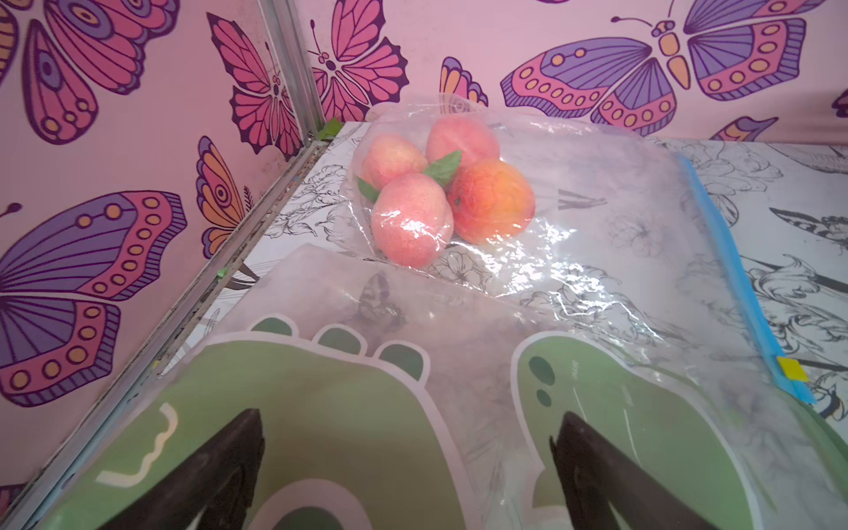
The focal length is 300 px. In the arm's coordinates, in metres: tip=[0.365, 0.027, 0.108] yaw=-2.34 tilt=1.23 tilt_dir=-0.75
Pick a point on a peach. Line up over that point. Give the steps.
Peach: pixel (410, 216)
Where the gripper would land: (421, 485)
Offset right in the image ≈ -0.001 m
Offset up in the image ≈ 0.144 m
Image right, in the arm's axes = (cos(yaw), sin(yaw)) = (cos(-2.34), sin(-2.34)) = (-0.696, -0.718)
Image up, in the arm's axes = (-sin(yaw), cos(yaw)) = (0.718, -0.696)
Move = offset right × image right + offset up × image up = -0.001 × (-0.696, -0.718) + 0.144 × (0.718, -0.696) = (0.104, -0.100) m
Goal = tip + move = (0.365, 0.027) + (0.104, -0.100) = (0.469, -0.073) m
Length of the move = √(0.104² + (-0.100)²) = 0.144 m
Lined up already (within 0.02 m)? 0.144 ≥ 0.02, so no
